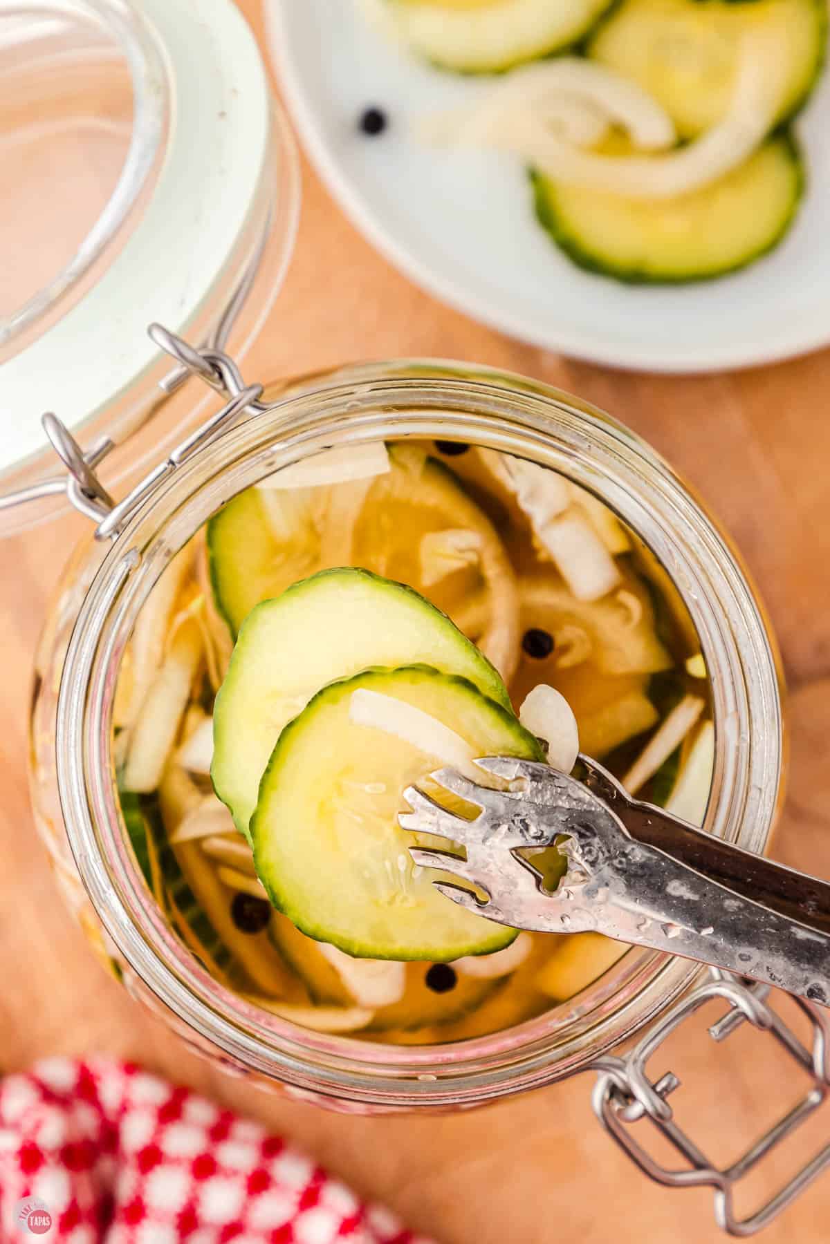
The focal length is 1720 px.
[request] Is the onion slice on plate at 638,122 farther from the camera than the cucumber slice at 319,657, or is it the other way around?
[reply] onion slice on plate
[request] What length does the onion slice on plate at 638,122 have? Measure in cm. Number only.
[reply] 6.5
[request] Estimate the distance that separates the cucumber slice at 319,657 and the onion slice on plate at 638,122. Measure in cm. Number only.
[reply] 15.2
